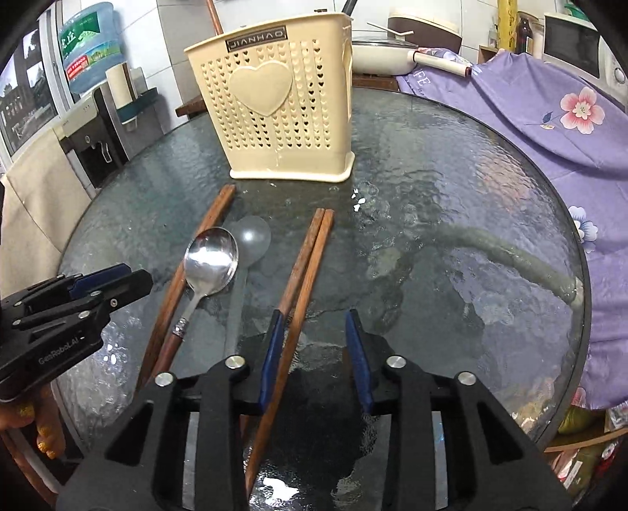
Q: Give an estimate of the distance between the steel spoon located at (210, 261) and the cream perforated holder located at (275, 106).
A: 13.7 centimetres
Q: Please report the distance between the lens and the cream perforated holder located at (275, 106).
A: 17.6 centimetres
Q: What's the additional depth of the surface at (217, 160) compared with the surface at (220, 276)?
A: 14.3 centimetres
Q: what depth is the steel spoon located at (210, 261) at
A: 15.5 centimetres
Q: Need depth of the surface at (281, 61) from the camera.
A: 14.2 centimetres
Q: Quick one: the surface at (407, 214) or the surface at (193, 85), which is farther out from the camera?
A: The surface at (193, 85)
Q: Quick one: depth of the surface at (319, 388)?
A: 11.7 centimetres
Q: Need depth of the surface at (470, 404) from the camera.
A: 5.1 centimetres
